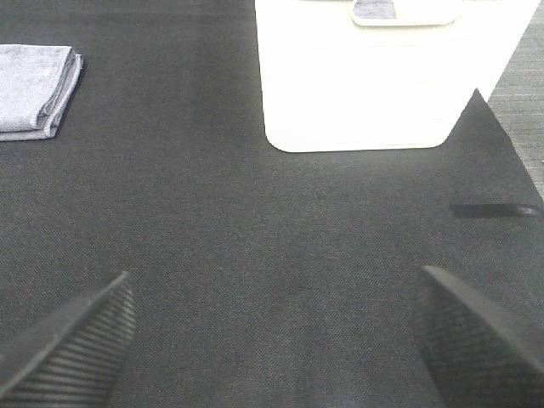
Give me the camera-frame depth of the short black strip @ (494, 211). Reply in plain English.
In this image, the depth of the short black strip @ (494, 211) is roughly 44.1 cm.
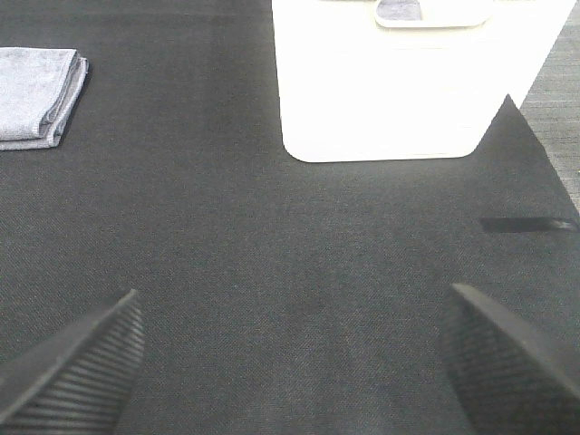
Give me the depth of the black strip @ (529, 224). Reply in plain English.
In this image, the depth of the black strip @ (529, 224) is roughly 44.2 cm.
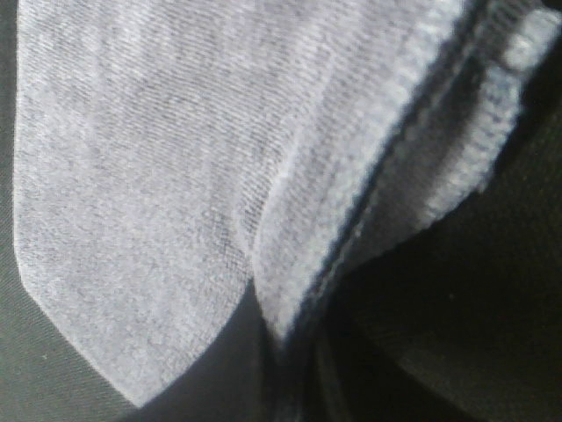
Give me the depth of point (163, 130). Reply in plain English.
In this image, the depth of point (163, 130) is roughly 13.3 cm.
